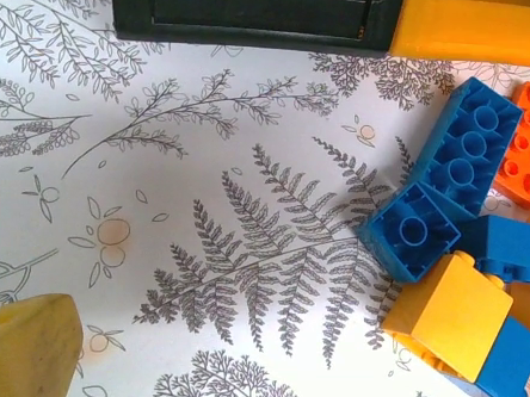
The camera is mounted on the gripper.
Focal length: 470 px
Would a small pan to the left move the red-orange lego at column 524, row 174 closer to the edge of the picture?
=> Yes.
After turning the picture upside down, would the red-orange lego at column 524, row 174 end up nearer the bottom edge than the small blue brick at column 513, row 359?
=> Yes.
If motion from the blue lego at column 410, row 231's position to the small blue brick at column 513, row 359's position continued one more equal step, would it end up to the right or left of the small blue brick at column 513, row 359?
=> Right.
Scanning the photo bottom row first and moving up, which gets encountered later, the small blue brick at column 513, row 359 or the red-orange lego at column 524, row 174?
=> The red-orange lego.
Suppose a calibration error shifted a marker from the red-orange lego at column 524, row 174 to the blue lego at column 410, row 231. In which direction is the shift, left or right?
=> Left.
